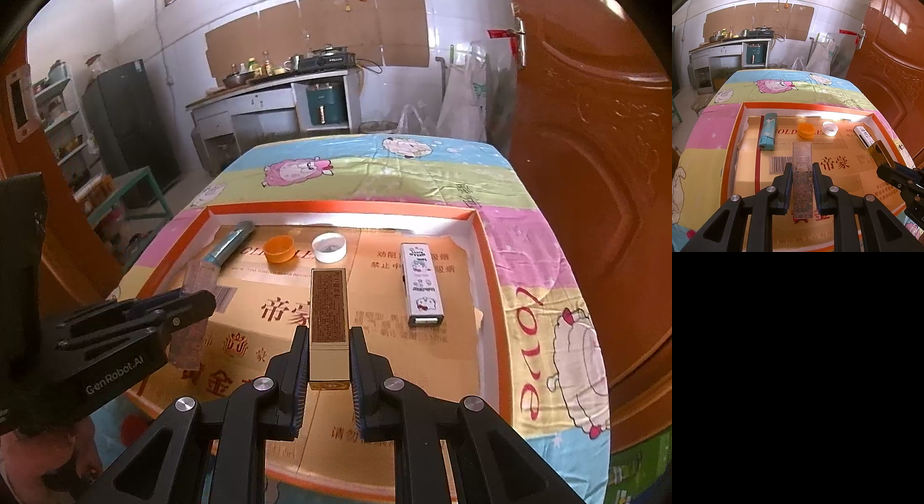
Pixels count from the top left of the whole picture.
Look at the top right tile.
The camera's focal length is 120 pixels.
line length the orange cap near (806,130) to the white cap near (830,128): 47 mm.
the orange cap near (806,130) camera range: 199 mm.
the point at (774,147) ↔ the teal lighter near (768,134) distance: 22 mm.
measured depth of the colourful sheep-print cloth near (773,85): 338 mm.
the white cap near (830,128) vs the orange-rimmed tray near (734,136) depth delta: 62 mm.
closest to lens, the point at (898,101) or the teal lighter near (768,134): The teal lighter near (768,134).
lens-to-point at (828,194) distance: 71 mm.
